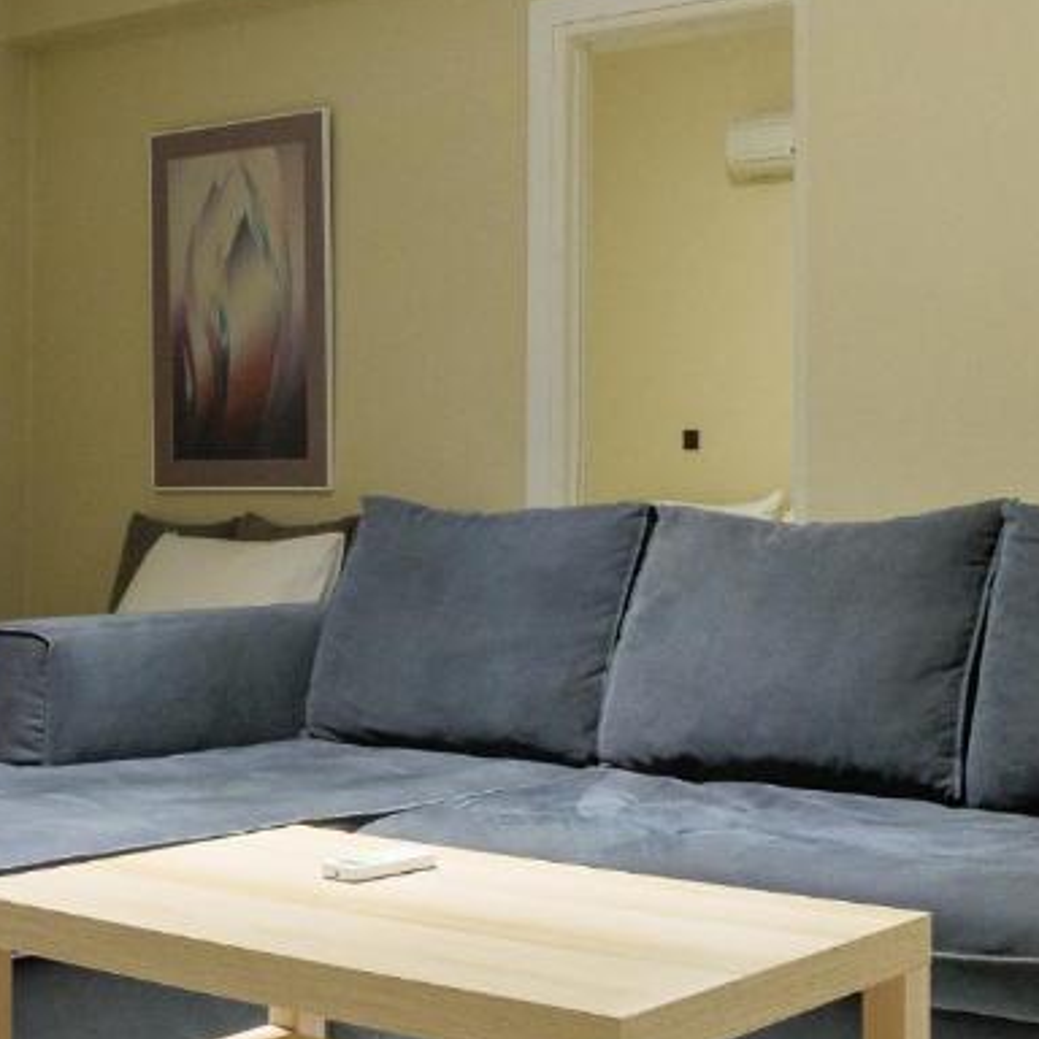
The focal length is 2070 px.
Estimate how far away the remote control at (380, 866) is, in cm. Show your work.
Opposite edges: (322, 875), (436, 852)
Actual size across the view ≈ 13.7 cm
Size in pixels = sqrt((436 - 322)^2 + (875 - 852)^2) = 116 px
Depth = focal length * actual size / size in pixels = 2070 * 13.7 / 116 = 244.5 cm
